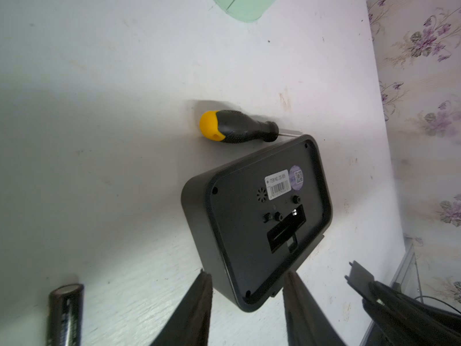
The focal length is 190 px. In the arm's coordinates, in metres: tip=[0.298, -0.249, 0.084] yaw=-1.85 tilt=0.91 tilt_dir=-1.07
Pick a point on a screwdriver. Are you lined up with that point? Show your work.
Screwdriver: pixel (228, 126)
Spot straight below the gripper: (185, 249)
Offset right in the image ~ 0.023 m
Offset up in the image ~ 0.092 m
Image right, in the arm's axes = (cos(yaw), sin(yaw)) = (cos(-1.85), sin(-1.85)) = (-0.276, -0.961)
Image up, in the arm's axes = (-sin(yaw), cos(yaw)) = (0.961, -0.276)
Move = offset right * image right + offset up * image up = 0.023 * (-0.276, -0.961) + 0.092 * (0.961, -0.276) = (0.082, -0.047) m
Target = tip + move = (0.298, -0.249) + (0.082, -0.047) = (0.380, -0.296) m
Length of the move = sqrt(0.082**2 + (-0.047)**2) = 0.095 m
Lined up (within 0.02 m)? 0.095 >= 0.02, so no
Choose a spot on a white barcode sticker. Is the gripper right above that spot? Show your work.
White barcode sticker: pixel (277, 180)
Spot straight below the gripper: (185, 249)
Offset right in the image ~ 0.066 m
Offset up in the image ~ 0.051 m
Image right, in the arm's axes = (cos(yaw), sin(yaw)) = (cos(-1.85), sin(-1.85)) = (-0.276, -0.961)
Image up, in the arm's axes = (-sin(yaw), cos(yaw)) = (0.961, -0.276)
Move = offset right * image right + offset up * image up = 0.066 * (-0.276, -0.961) + 0.051 * (0.961, -0.276) = (0.031, -0.078) m
Target = tip + move = (0.298, -0.249) + (0.031, -0.078) = (0.329, -0.327) m
Length of the move = sqrt(0.031**2 + (-0.078)**2) = 0.084 m
Lined up (within 0.02 m)? 0.084 >= 0.02, so no
